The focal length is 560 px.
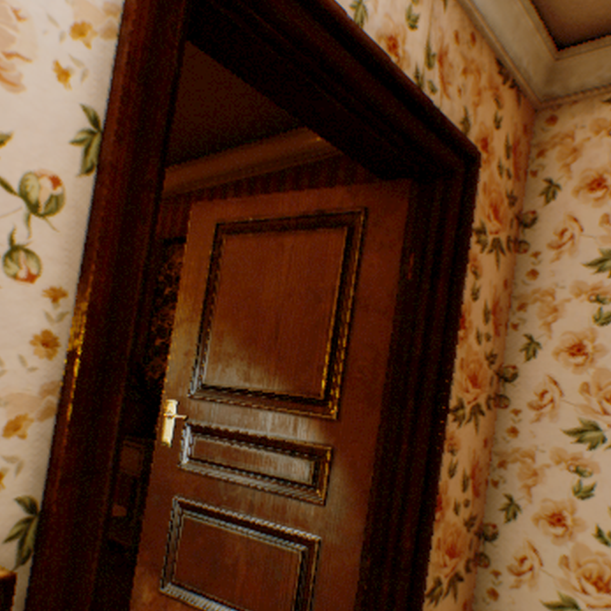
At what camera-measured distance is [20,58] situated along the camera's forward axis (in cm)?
113

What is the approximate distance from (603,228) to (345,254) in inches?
50.1

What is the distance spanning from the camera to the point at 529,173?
311 cm

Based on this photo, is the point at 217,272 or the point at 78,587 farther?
the point at 217,272

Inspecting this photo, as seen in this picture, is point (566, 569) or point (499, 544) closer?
point (566, 569)

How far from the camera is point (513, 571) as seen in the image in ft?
8.64

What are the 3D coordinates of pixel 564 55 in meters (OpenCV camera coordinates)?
(1.27, -1.20, 3.02)

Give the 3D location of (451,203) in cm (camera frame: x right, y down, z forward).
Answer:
(60, -40, 244)

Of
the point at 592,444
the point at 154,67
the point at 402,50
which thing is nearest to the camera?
the point at 154,67

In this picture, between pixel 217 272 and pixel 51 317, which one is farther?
pixel 217 272

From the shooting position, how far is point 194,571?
8.35 feet

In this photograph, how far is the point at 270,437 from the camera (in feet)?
8.17

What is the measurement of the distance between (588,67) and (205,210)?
2.02 metres

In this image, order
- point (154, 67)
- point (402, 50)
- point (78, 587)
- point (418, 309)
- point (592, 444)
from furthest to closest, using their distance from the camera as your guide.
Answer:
point (592, 444)
point (418, 309)
point (402, 50)
point (154, 67)
point (78, 587)

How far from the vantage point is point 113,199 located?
1203 mm

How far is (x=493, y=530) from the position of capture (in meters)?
2.74

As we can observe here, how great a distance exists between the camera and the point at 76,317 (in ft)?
3.84

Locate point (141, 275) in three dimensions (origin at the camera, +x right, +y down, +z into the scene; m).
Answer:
(-0.38, -0.06, 1.30)

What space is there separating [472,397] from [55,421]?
2030mm

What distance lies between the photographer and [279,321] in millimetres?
2618

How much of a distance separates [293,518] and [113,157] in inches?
67.5

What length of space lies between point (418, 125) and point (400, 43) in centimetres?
28

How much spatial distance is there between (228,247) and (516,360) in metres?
1.57
